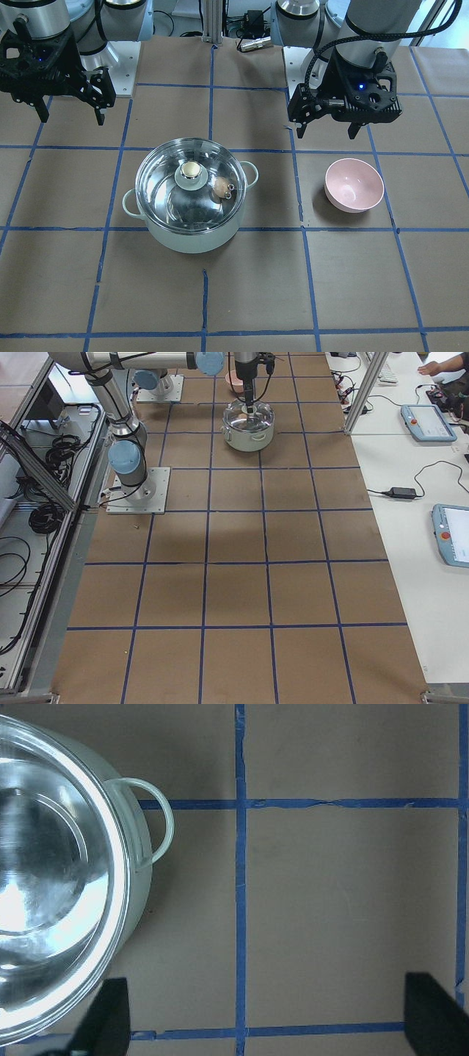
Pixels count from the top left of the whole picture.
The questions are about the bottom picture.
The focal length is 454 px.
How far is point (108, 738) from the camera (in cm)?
45.5
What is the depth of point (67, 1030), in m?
0.461
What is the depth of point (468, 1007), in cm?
48.3
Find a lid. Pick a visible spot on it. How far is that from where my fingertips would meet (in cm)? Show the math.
Where the fingertips would meet: pixel (263, 985), depth: about 16.0 cm
Lid: pixel (22, 879), depth: about 42.0 cm
Forward = object depth - fingertip depth = 42.0 - 16.0 = 26.0 cm
Right of the fingertips: about -20.3 cm
Down from the fingertips: about -0.4 cm
Distance = sqrt(forward^2 + right^2 + down^2) = sqrt(26.0^2 + (-20.3)^2 + (-0.4)^2) = 33.0 cm
